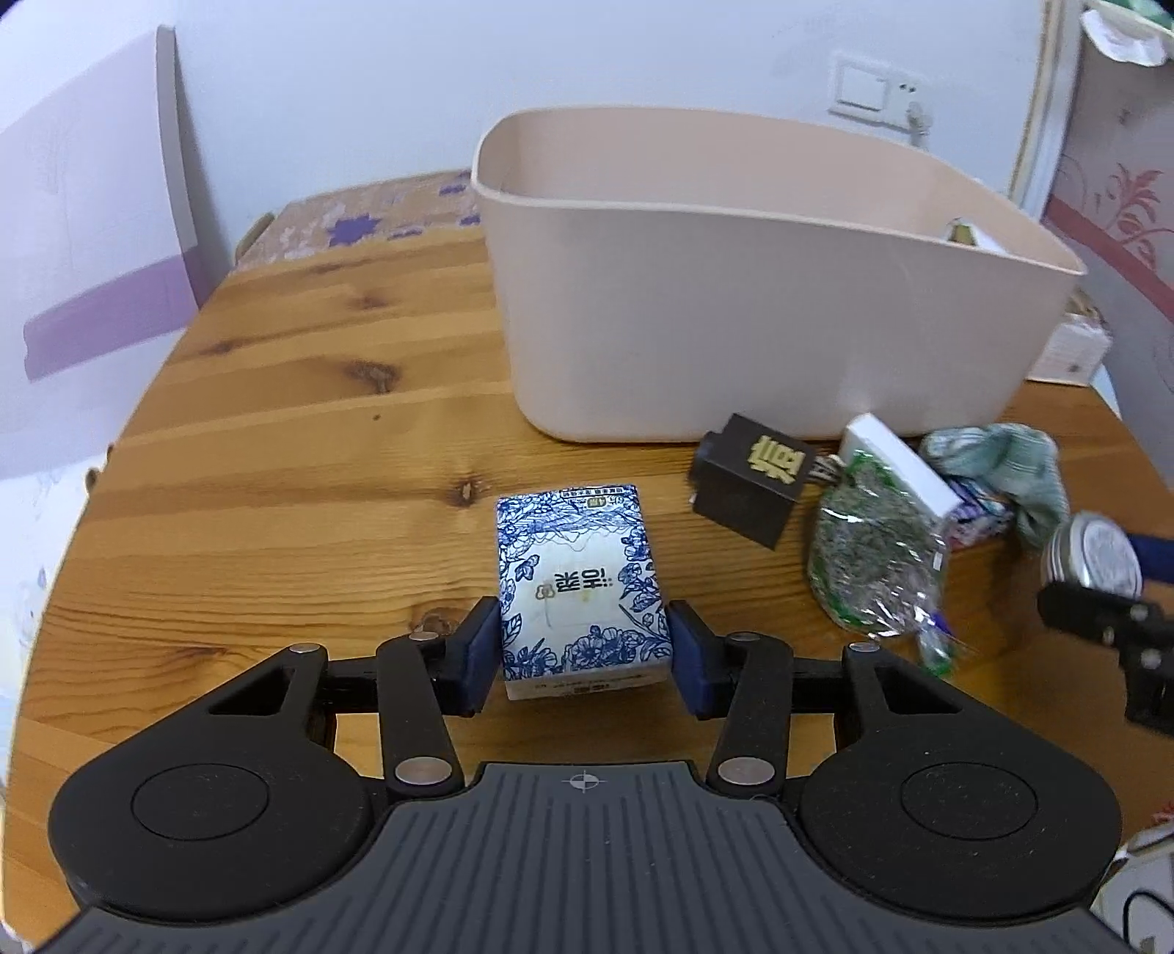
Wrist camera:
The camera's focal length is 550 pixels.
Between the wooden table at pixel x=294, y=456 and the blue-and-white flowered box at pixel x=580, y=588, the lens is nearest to the blue-and-white flowered box.
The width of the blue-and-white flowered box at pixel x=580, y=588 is 4.3 centimeters.
